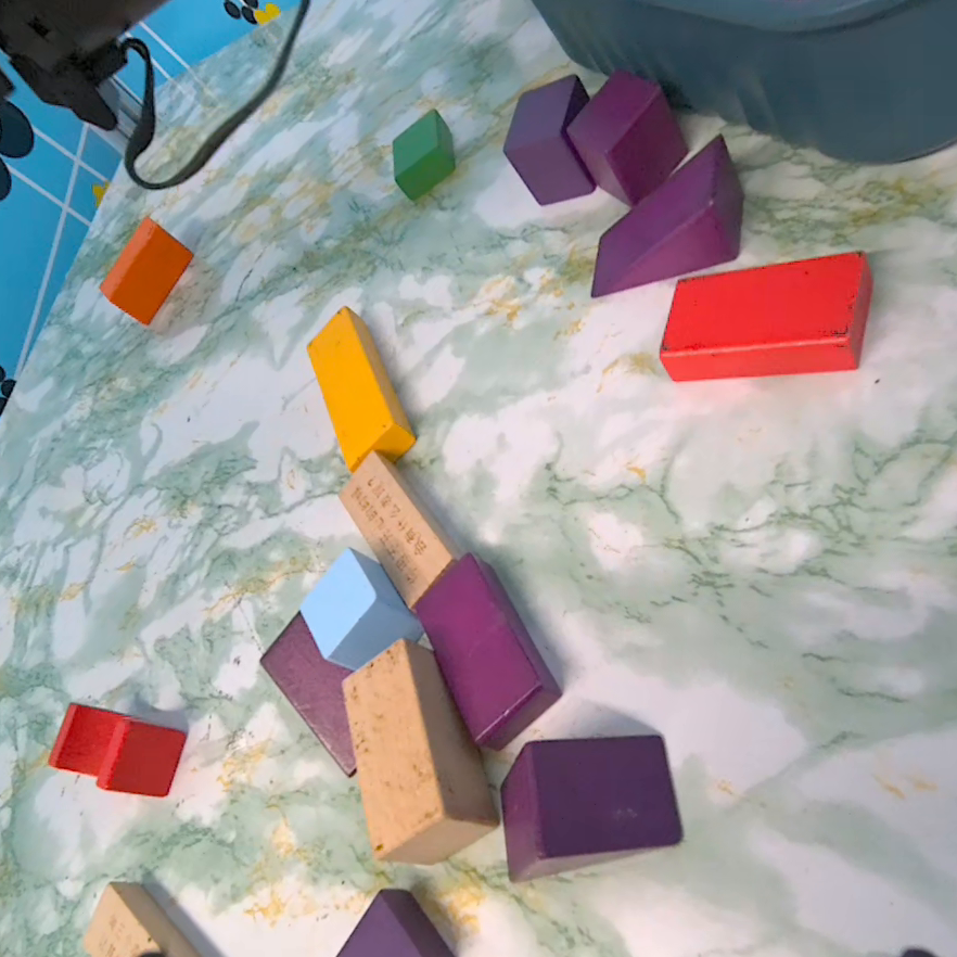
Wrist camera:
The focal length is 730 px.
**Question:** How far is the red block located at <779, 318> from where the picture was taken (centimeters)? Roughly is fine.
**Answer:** ~22 cm

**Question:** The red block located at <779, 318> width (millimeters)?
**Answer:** ~32 mm

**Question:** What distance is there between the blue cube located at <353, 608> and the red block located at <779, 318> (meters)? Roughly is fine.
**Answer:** ~0.16 m

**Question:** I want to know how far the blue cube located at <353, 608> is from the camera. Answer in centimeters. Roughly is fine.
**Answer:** ~26 cm

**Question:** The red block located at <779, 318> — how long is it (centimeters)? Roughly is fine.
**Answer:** ~6 cm

